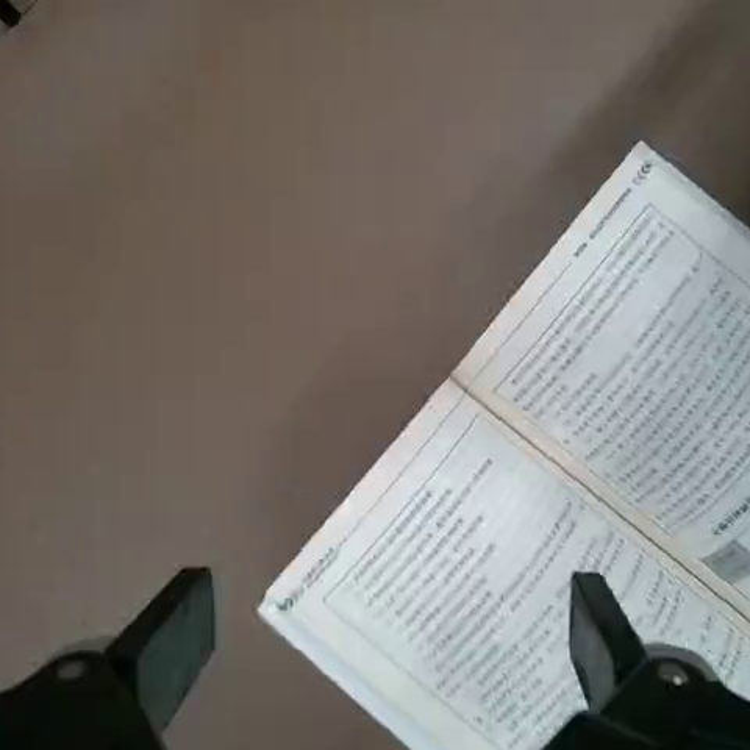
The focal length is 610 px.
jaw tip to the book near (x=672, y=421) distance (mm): 211
